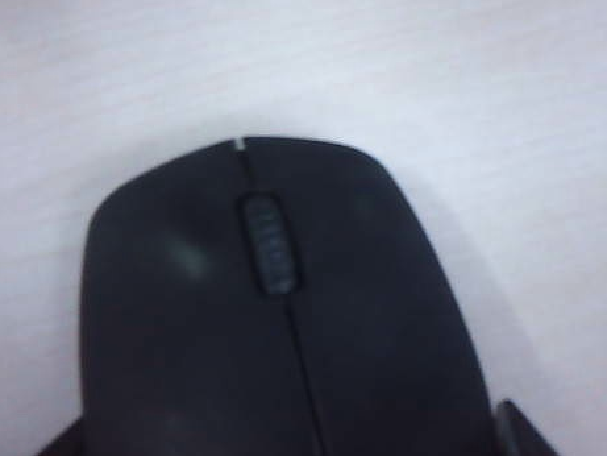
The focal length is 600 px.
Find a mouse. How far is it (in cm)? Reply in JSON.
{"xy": [273, 335], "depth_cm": 8.7}
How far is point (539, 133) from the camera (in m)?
0.148
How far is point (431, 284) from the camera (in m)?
0.103
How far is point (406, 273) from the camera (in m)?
0.102
